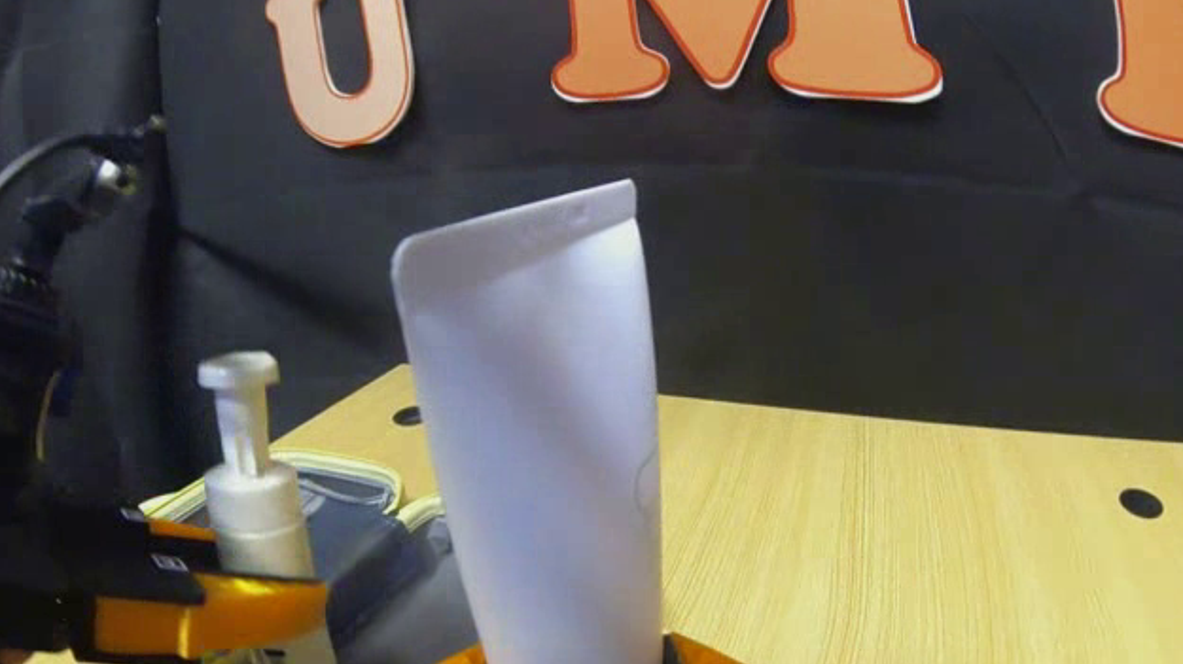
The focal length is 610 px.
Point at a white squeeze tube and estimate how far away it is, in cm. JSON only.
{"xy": [546, 473], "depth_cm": 8.4}
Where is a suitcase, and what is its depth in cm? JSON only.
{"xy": [343, 570], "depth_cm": 39.6}
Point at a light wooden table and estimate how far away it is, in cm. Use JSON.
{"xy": [966, 589], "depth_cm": 37.1}
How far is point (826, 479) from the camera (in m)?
0.533
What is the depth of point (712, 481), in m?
0.558
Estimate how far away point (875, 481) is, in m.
0.517
